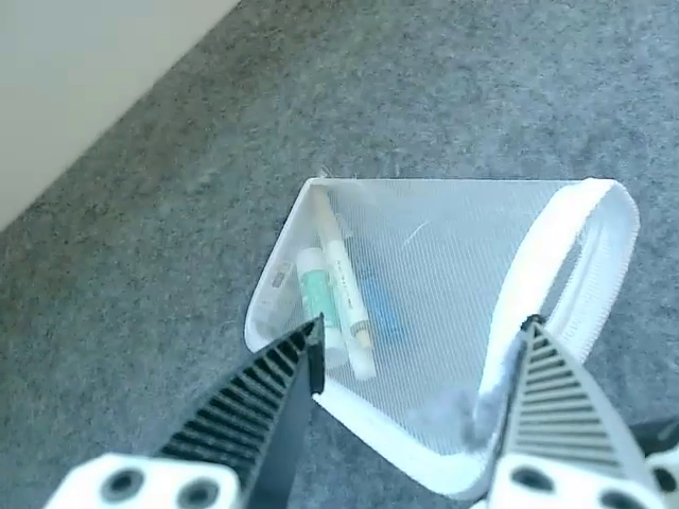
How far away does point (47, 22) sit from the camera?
0.380m

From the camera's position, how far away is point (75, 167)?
425 millimetres

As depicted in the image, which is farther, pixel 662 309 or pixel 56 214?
pixel 56 214

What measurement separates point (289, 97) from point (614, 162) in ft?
0.787

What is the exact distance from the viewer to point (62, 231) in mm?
405

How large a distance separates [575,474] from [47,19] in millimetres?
460

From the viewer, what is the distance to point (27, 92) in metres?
0.406

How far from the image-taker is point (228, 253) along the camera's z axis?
0.353 meters

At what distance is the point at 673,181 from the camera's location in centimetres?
28.8

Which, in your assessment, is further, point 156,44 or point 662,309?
point 156,44

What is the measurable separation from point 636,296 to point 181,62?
40.1 cm

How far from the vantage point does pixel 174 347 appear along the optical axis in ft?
1.114

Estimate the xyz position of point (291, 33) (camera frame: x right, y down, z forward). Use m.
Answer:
(-0.038, -0.187, 0.413)

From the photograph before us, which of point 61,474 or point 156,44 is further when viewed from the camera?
point 156,44

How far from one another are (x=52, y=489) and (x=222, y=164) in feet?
0.852

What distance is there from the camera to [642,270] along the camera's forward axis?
0.276 m

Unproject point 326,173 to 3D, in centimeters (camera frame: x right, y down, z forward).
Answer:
(-0.7, -5.8, 35.5)
